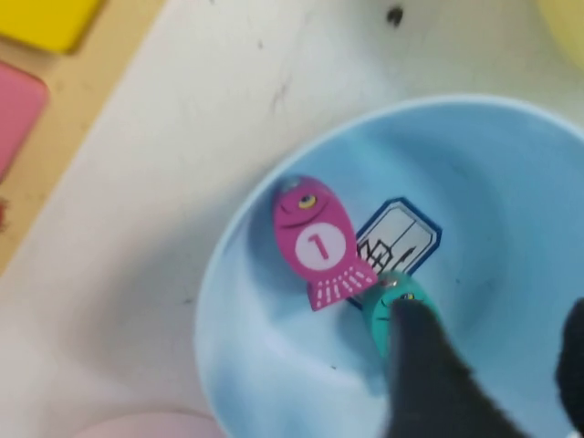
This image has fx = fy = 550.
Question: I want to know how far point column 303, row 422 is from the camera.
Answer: Approximately 7.0 in

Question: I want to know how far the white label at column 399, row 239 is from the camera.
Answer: Approximately 7.1 in

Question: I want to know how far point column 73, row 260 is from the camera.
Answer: Approximately 6.9 in

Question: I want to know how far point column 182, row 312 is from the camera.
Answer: Approximately 7.3 in

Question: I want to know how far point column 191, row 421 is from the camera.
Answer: Approximately 7.9 in

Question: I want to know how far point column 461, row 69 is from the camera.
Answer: Approximately 6.4 in

